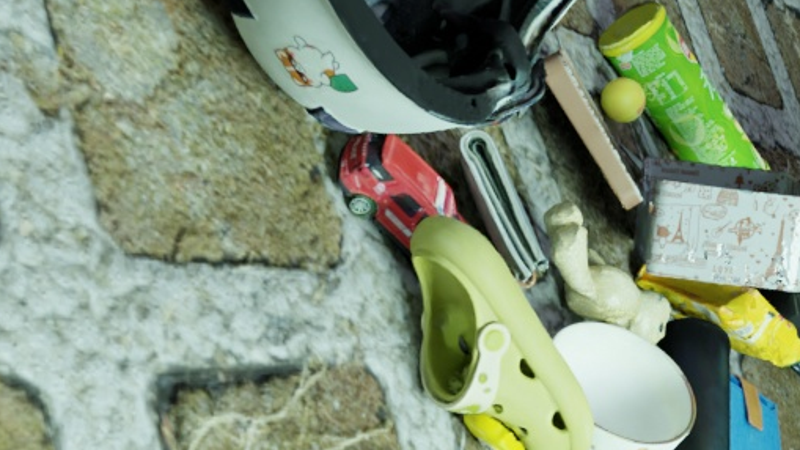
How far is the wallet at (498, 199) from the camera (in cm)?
98.4
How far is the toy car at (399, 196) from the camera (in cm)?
92.8
